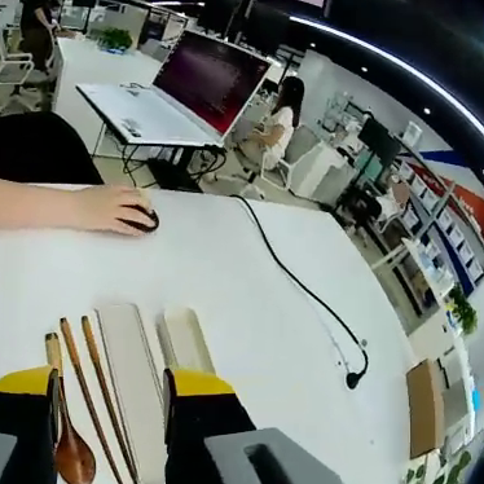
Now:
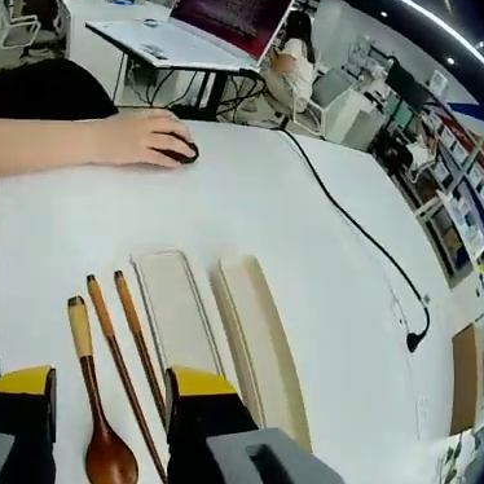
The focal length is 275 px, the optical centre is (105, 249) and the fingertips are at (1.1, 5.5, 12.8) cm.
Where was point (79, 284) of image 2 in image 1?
[54, 323]
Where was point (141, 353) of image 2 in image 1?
[100, 379]
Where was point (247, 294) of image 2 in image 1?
[186, 341]
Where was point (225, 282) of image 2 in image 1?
[167, 331]
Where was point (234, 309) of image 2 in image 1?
[173, 353]
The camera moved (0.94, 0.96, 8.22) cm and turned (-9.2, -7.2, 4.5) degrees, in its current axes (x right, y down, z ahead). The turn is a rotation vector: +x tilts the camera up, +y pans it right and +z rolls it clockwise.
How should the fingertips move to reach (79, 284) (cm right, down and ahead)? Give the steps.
In image 1: (54, 323)
Lens distortion: too large to triangulate
Depth by eye ≈ 25.5 cm
Right of the camera = (x - centre x) · depth / focal length = (79 - 105) · 25.5 / 275 = -2.4 cm
Down from the camera = (y - centre y) · depth / focal length = (284 - 249) · 25.5 / 275 = 3.2 cm
Offset = (right, down, depth) - fingertips = (-2.4, 3.2, 25.5) - (1.1, 5.5, 12.8) = (-3.5, -2.3, 12.7) cm
Would the fingertips close on that exact spot? no
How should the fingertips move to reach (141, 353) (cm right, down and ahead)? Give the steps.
In image 1: (100, 379)
Lens distortion: too large to triangulate
Depth by eye ≈ 22.1 cm
Right of the camera ≈ 3.1 cm
Down from the camera ≈ 8.9 cm
Offset = (right, down, depth) - fingertips = (3.1, 8.9, 22.1) - (1.1, 5.5, 12.8) = (2.0, 3.4, 9.3) cm
Would the fingertips close on that exact spot? no
